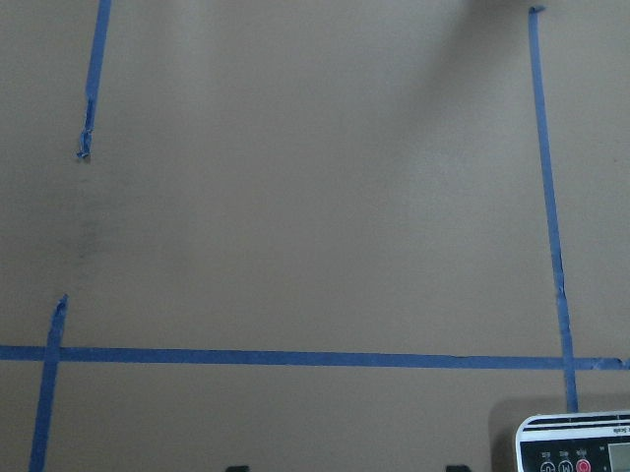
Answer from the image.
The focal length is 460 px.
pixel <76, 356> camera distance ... 13 in
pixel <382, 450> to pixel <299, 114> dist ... 11 in
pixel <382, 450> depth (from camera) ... 14 in
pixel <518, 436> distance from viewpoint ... 13 in
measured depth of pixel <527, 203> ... 16 in
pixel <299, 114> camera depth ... 16 in
